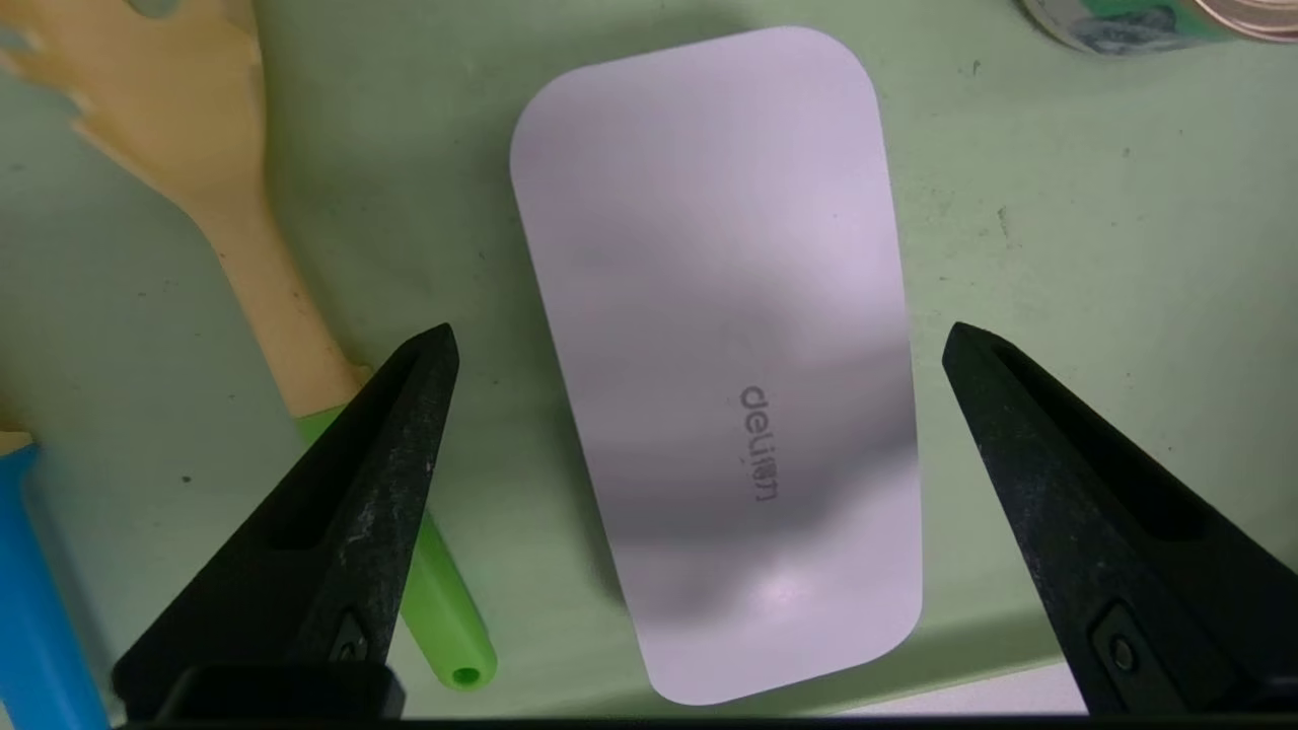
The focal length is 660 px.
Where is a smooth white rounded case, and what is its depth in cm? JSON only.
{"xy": [720, 356], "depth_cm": 11.3}
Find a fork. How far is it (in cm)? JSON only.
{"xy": [254, 284], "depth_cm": 11.6}
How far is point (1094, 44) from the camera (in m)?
0.126
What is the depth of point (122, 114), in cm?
10.7
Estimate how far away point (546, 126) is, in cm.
10.3
